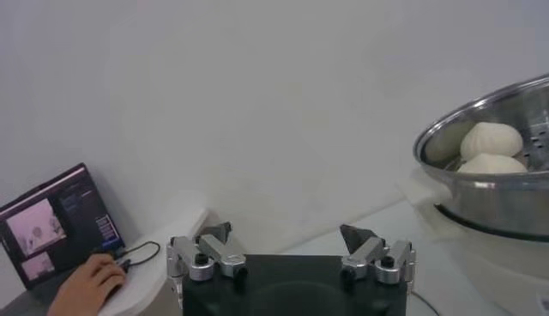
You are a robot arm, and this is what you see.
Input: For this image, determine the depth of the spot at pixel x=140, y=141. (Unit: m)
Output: Its depth is about 0.731 meters.
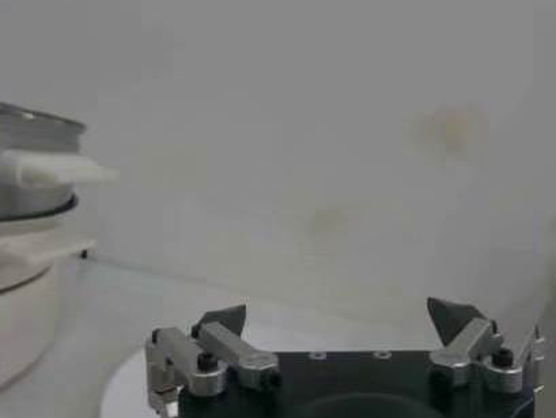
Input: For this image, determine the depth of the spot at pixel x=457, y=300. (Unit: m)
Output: Its depth is about 0.690 meters.
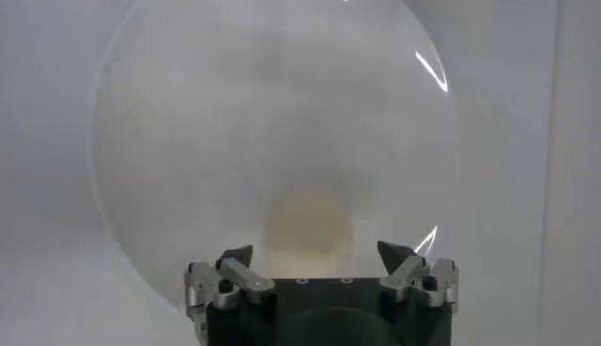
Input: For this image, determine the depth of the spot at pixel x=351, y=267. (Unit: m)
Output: Its depth is about 0.287 meters.
